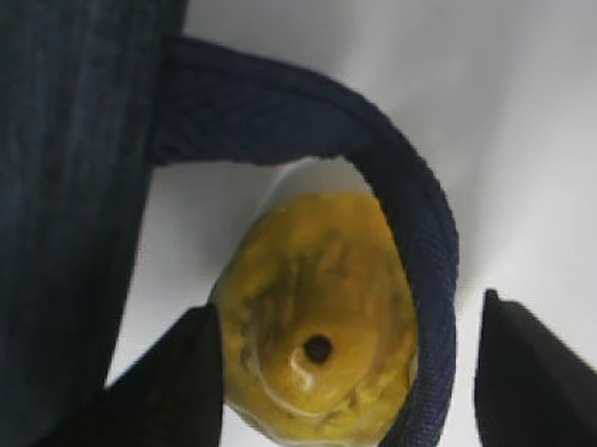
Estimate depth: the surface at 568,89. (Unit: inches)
8
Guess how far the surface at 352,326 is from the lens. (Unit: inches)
6
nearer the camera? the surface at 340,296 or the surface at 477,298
surface at 340,296
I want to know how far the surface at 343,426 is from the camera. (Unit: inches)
7
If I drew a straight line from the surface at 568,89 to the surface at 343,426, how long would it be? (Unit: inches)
5
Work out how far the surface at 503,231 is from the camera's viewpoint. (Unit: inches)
9
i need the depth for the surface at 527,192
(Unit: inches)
8
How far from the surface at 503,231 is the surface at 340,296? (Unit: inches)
3
